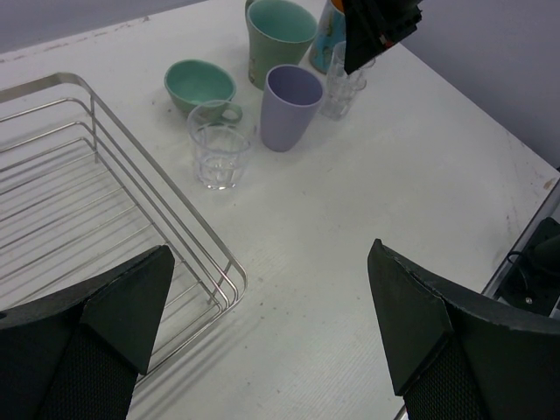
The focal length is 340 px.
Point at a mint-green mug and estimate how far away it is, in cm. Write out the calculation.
Pixel: (283, 28)
Endpoints: (249, 45), (311, 42)
Size in the image = sqrt((311 - 249)^2 + (45 - 42)^2) = 62 px
Physical size ≈ 9.0 cm
Depth = focal length * physical size / size in the image = 340 * 9.0 / 62 = 49.4 cm
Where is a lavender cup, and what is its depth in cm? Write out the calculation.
Pixel: (294, 92)
Endpoints: (285, 150), (297, 66)
Size in the image = sqrt((297 - 285)^2 + (150 - 66)^2) = 85 px
Physical size ≈ 11.5 cm
Depth = focal length * physical size / size in the image = 340 * 11.5 / 85 = 46.0 cm
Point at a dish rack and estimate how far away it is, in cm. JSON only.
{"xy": [88, 201], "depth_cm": 40.7}
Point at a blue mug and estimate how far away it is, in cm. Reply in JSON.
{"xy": [331, 34], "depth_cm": 56.0}
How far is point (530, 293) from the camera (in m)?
0.479
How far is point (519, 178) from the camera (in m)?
0.617
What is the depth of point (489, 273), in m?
0.495
